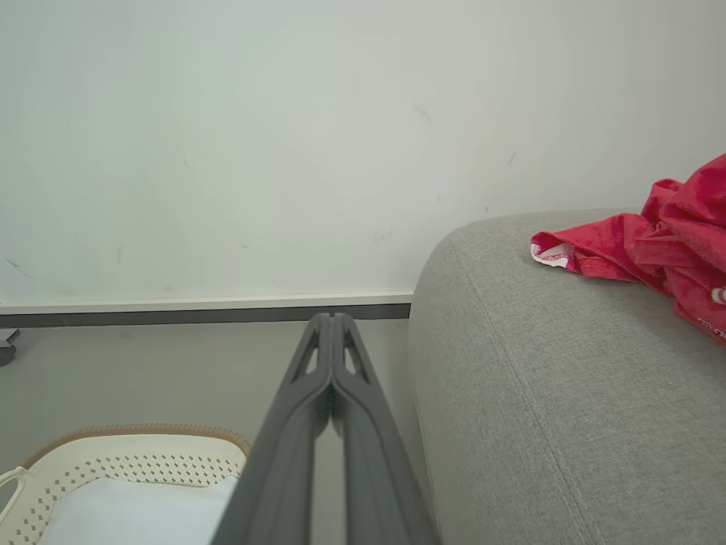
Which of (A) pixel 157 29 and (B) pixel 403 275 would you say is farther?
(B) pixel 403 275

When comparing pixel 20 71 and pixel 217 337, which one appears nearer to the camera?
pixel 20 71

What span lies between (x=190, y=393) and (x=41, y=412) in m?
0.29

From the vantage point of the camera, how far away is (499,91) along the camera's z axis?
0.63 meters

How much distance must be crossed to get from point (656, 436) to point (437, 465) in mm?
203

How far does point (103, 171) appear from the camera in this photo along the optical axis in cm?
67.2

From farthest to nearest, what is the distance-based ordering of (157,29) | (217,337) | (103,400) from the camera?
(217,337) > (103,400) > (157,29)

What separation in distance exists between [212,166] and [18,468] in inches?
21.16

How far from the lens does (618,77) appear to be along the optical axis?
61.8 centimetres

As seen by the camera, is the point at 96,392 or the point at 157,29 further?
the point at 96,392

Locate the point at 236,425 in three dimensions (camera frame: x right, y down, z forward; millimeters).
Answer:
(-222, 266, 608)

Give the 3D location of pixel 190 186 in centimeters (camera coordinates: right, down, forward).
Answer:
(-33.2, -16.5, 69.2)

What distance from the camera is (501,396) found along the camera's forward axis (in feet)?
0.90

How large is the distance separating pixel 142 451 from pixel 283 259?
440 millimetres

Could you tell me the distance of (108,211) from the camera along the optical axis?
2.336 ft

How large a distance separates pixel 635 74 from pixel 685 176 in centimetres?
22.5

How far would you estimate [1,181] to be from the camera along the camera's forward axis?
67.0 cm

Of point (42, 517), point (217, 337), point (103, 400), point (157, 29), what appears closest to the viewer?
point (42, 517)

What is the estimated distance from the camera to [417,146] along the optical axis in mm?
668

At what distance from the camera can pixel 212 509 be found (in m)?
0.43

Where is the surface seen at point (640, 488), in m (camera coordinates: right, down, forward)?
(0.146, 0.113, 0.189)

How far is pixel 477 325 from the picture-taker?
0.34m

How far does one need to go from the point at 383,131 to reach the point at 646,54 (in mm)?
422
